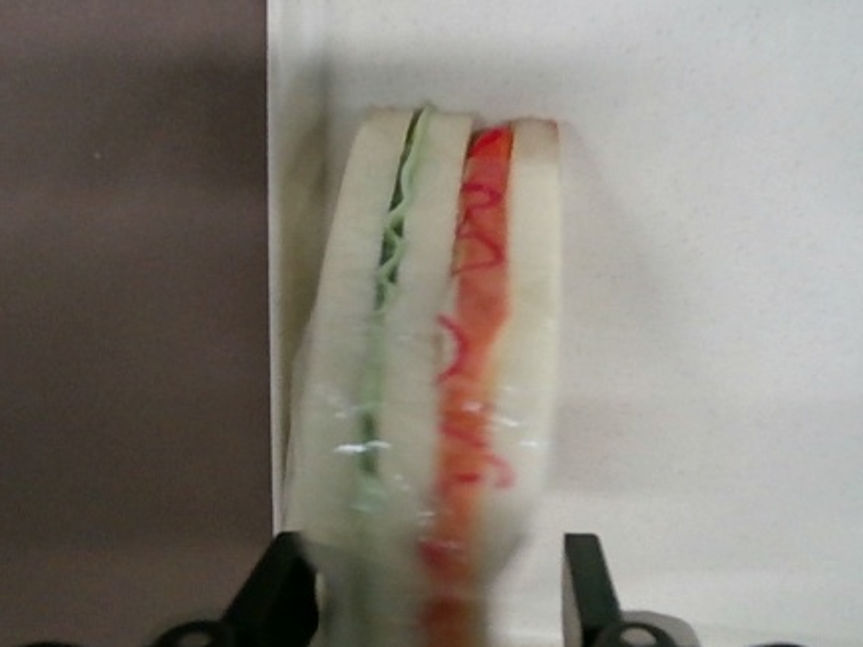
[request] Let me know the depth of the pale triangular bread sandwich at (424, 432). (in cm)
[reply] 14 cm
[request] Say the move that gets the fingers lined up with the pale triangular bread sandwich at (424, 432). (in cm)
[reply] 0 cm to the left, 4 cm up
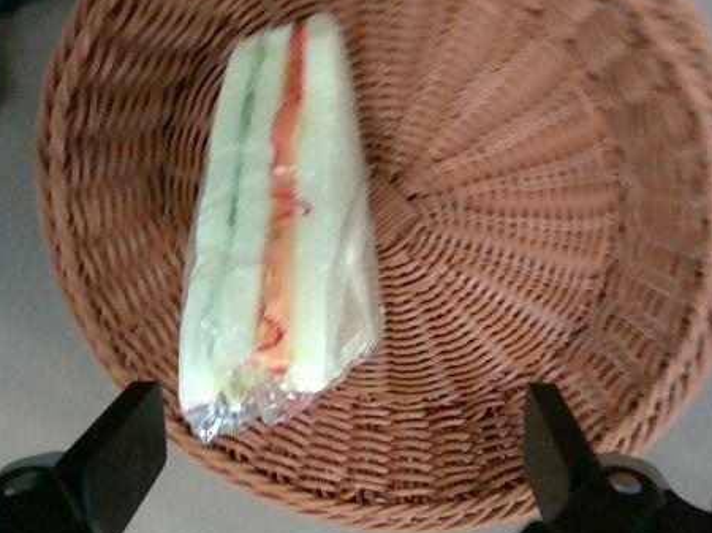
[request] Let me know the depth of the basket at (565, 190). (in cm)
[reply] 27 cm
[request] Say the move that gets the fingers lined up with the basket at (565, 190). (in cm)
[reply] 9 cm to the right, 4 cm up
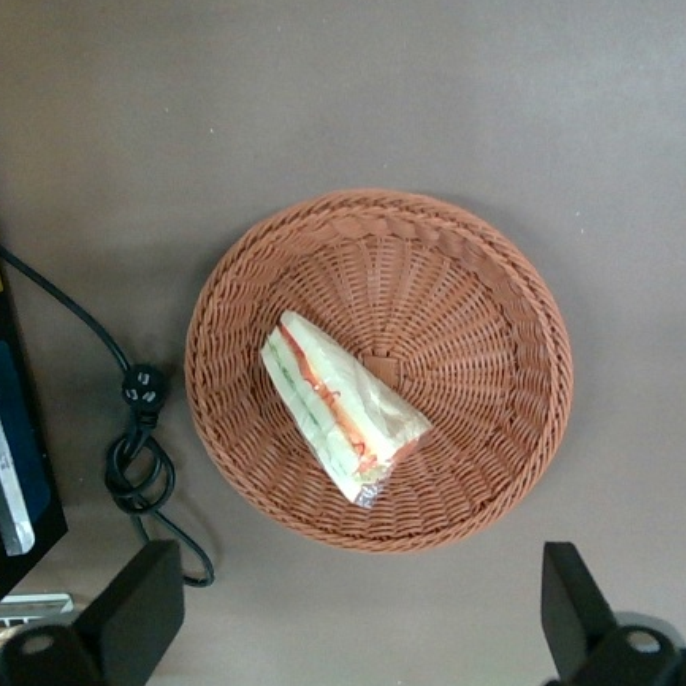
[request] Let me know the depth of the sandwich at (338, 406). (in cm)
[reply] 43 cm
[request] Say the move that gets the fingers lined up with the basket at (488, 314). (in cm)
[reply] 7 cm to the right, 3 cm up
